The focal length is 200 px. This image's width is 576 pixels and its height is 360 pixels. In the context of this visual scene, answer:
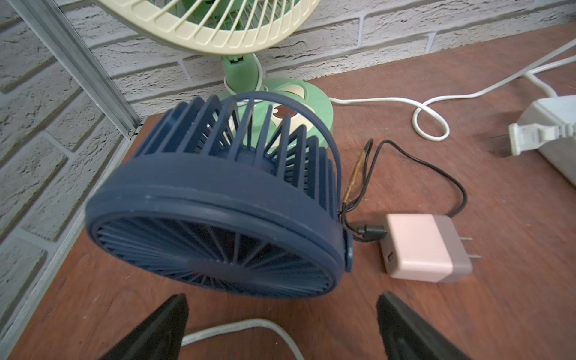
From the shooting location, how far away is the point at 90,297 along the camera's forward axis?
0.187m

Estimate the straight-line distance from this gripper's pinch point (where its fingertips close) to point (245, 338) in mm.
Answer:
78

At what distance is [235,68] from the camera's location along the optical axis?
242 mm

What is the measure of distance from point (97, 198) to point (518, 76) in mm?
451

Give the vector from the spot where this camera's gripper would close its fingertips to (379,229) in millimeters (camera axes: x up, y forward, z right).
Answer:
(17, 60, 73)

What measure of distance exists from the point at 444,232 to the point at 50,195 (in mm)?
443

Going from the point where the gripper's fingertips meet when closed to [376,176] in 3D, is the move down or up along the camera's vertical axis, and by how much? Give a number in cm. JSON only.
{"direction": "up", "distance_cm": 5.6}

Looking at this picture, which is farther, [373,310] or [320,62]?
[320,62]

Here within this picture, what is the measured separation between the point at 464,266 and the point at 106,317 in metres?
0.276

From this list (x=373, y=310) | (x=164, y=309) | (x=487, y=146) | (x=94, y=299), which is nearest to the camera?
(x=164, y=309)

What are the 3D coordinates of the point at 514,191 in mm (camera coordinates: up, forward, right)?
(-7, 179, 205)

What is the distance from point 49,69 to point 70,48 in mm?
47

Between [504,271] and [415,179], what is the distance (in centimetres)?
8.9

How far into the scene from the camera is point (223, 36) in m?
0.140

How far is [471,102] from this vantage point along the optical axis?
25.9 cm

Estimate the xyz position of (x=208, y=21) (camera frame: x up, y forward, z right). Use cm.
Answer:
(10.8, 14.3, -5.4)

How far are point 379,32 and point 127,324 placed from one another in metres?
0.515

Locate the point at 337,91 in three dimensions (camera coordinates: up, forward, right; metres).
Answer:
(0.140, 0.328, 0.087)

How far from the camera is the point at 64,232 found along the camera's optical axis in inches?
10.69

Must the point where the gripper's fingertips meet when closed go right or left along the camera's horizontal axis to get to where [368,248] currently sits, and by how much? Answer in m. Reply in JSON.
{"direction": "right", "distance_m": 0.070}

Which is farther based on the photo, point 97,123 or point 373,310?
point 97,123

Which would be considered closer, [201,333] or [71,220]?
[201,333]

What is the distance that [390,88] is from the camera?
30.7cm

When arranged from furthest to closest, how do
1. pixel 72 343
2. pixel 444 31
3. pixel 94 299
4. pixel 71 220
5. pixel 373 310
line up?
pixel 444 31
pixel 71 220
pixel 94 299
pixel 72 343
pixel 373 310

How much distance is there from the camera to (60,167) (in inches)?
11.18

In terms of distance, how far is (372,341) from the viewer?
0.433ft

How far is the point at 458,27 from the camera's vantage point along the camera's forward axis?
36.9 cm
